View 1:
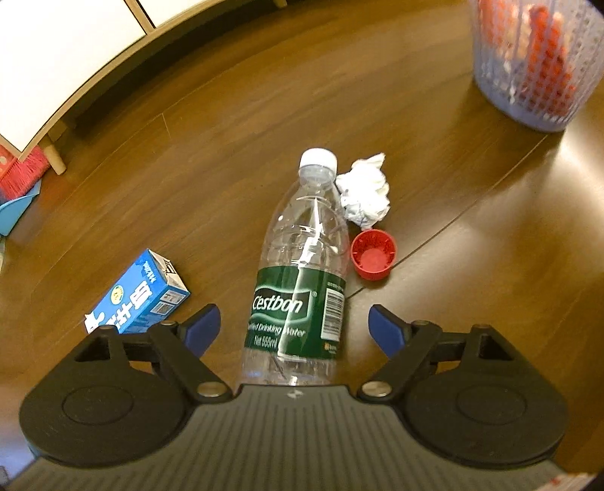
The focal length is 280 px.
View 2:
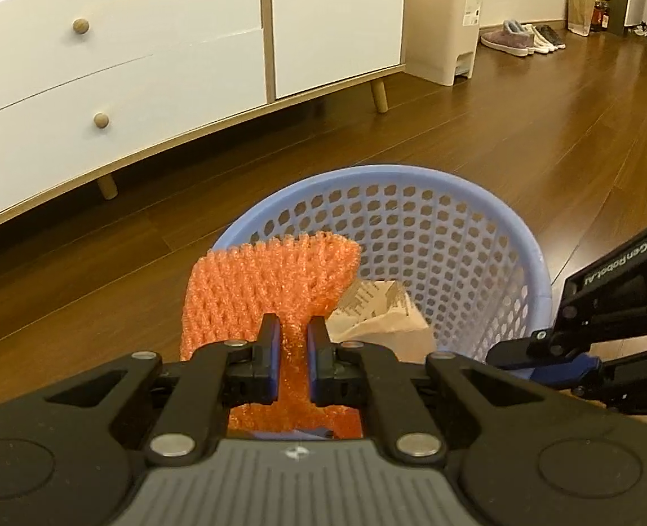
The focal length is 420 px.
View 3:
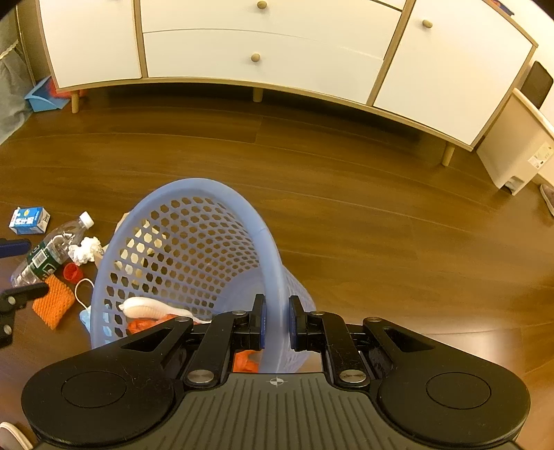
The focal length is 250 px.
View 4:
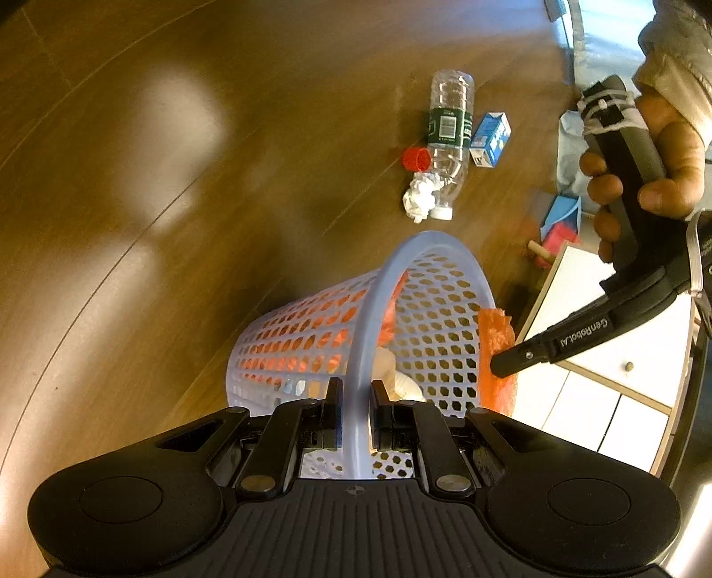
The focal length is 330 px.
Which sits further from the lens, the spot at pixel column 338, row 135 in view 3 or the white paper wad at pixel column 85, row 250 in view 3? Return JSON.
{"value": "spot at pixel column 338, row 135 in view 3"}
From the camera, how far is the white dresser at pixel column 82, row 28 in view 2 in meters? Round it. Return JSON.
{"value_m": 0.42}
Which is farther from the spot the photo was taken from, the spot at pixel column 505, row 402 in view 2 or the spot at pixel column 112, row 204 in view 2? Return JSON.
{"value": "spot at pixel column 112, row 204 in view 2"}
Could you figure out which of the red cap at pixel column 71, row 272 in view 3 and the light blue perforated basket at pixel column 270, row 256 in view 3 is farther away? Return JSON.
{"value": "red cap"}
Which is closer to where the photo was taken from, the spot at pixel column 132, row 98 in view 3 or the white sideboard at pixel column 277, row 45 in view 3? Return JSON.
{"value": "white sideboard at pixel column 277, row 45 in view 3"}
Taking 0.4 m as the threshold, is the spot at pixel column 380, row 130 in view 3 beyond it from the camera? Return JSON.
{"value": true}
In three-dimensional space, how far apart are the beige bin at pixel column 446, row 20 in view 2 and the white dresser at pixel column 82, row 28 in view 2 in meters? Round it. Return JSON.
{"value_m": 1.01}
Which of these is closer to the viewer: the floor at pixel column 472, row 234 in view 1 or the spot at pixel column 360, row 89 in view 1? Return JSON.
{"value": "floor at pixel column 472, row 234 in view 1"}
